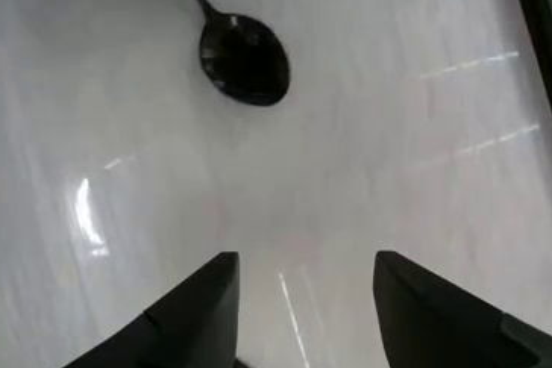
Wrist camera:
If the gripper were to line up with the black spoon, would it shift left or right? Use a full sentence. Relative to the end effector, the black spoon falls on the left.
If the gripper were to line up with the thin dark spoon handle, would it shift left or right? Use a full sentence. Relative to the end effector, the thin dark spoon handle falls on the left.
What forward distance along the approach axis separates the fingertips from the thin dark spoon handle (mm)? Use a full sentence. The remaining forward travel before the fingers are even with the thin dark spoon handle is 168 mm.
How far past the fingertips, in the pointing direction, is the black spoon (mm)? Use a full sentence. Projected onto the approach axis, the distance from the fingertips to the black spoon comes to 151 mm.
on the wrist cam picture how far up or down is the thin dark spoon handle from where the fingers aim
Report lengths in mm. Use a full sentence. The gripper's vertical error to the thin dark spoon handle, expressed in its own frame, is 56 mm up.
